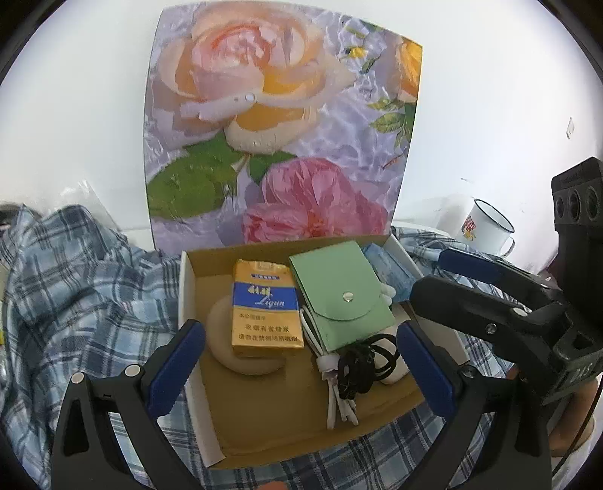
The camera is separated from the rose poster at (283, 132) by 20.1 cm.
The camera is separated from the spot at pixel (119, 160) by 20.0 cm.
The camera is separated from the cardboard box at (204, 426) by 11.5 cm.
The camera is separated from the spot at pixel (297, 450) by 10.9 cm.
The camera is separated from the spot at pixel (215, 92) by 16.5 cm.
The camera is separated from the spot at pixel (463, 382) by 5.5 cm.
